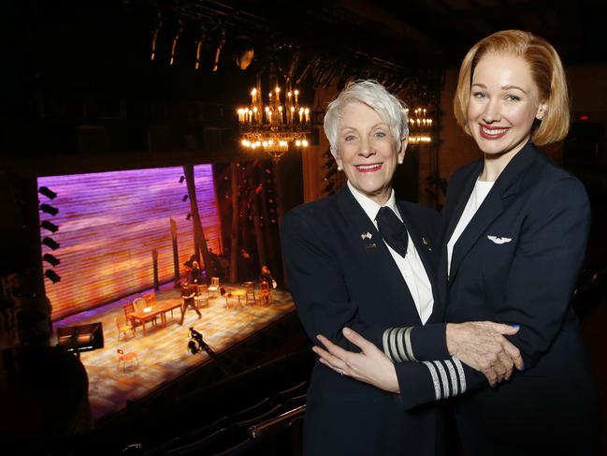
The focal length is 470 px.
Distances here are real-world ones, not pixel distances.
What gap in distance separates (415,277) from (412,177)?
36.7 feet

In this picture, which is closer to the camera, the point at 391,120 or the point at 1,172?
the point at 391,120

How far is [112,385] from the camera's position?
791cm

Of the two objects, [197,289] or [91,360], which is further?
[197,289]

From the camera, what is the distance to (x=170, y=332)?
32.7 feet

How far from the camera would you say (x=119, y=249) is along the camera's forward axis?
12195 mm

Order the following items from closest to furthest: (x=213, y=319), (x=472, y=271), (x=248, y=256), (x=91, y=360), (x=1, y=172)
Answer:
(x=472, y=271), (x=1, y=172), (x=91, y=360), (x=213, y=319), (x=248, y=256)

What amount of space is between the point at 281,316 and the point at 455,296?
9390 mm

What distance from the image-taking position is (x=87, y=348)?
7414 mm

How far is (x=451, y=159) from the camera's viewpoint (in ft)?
38.5

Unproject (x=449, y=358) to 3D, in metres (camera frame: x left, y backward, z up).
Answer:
(-0.39, -1.26, -0.35)

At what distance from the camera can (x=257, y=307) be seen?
1134 centimetres

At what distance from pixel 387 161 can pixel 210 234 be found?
12.8 m

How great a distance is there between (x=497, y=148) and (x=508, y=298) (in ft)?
1.56

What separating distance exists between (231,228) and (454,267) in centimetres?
1237

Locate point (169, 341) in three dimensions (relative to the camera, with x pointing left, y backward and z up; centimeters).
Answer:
(272, -951, -230)

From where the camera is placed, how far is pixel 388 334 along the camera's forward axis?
1315 mm

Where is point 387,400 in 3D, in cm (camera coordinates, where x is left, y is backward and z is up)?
(-25, -141, -52)

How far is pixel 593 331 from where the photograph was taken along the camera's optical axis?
411 cm

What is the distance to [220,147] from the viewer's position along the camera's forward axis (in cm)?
932

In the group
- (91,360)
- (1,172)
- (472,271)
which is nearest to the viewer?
(472,271)

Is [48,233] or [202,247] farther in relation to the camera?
[202,247]

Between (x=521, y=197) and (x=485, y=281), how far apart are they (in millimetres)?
258
